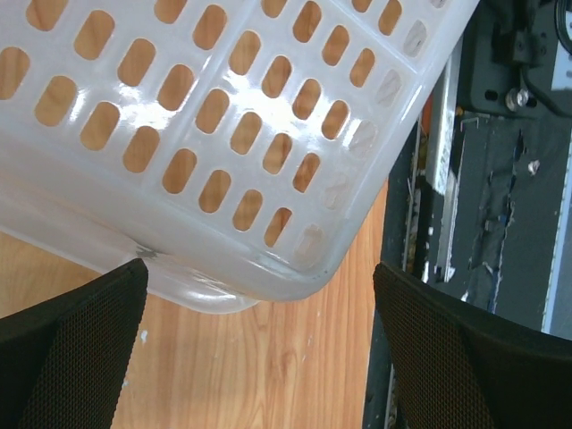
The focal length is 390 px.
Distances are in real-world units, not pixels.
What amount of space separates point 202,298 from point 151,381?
1.98 inches

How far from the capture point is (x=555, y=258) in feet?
0.986

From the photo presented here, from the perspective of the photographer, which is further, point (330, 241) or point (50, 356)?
point (330, 241)

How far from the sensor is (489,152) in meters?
0.264

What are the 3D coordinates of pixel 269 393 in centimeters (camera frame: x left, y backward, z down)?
(1.0, -22.1, 10.4)

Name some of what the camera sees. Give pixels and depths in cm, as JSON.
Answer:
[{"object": "black rail", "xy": [500, 180], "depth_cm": 26.9}]

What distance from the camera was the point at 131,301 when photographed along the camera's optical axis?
0.416 ft

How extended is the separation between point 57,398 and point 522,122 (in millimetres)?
299

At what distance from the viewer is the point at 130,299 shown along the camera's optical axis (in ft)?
0.412

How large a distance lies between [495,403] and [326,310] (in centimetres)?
15.8

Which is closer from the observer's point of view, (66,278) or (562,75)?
(66,278)

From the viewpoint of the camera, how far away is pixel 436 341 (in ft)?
0.317

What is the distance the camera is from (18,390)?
67 mm

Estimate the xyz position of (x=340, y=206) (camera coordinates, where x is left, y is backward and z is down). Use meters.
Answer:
(-0.020, -0.147, -0.003)

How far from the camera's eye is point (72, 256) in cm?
16.8

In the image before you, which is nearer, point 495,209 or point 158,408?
point 158,408

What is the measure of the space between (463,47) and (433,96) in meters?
0.032

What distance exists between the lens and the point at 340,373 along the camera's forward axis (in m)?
0.239
